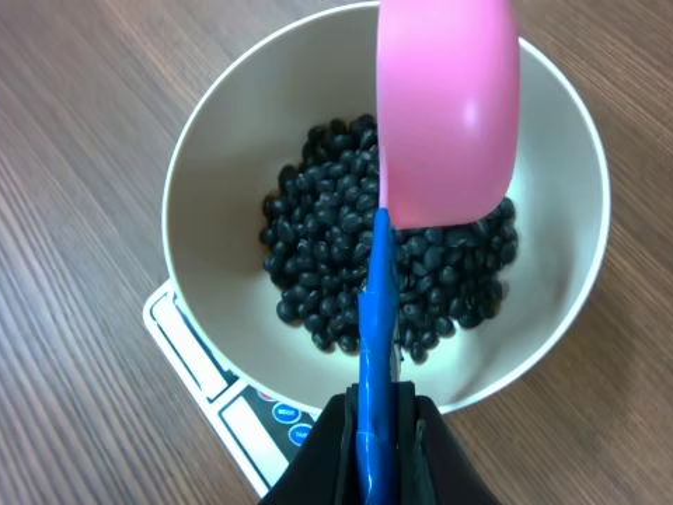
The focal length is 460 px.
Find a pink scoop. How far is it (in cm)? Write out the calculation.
Location: (449, 41)
Edge pixels: (377, 114), (518, 114)
Size in the image = 518 − 377 = 141 px
True size ≈ 3.3 cm
Depth = focal length × true size ÷ size in the image = 460 × 3.3 ÷ 141 = 10.8 cm
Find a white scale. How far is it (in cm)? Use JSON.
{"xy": [262, 428], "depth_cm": 23.4}
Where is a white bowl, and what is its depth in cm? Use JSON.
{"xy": [299, 83], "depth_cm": 21.2}
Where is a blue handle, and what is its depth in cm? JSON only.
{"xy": [377, 302], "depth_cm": 8.7}
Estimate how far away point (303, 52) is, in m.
0.201
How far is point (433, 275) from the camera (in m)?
0.210
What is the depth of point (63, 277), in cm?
29.1
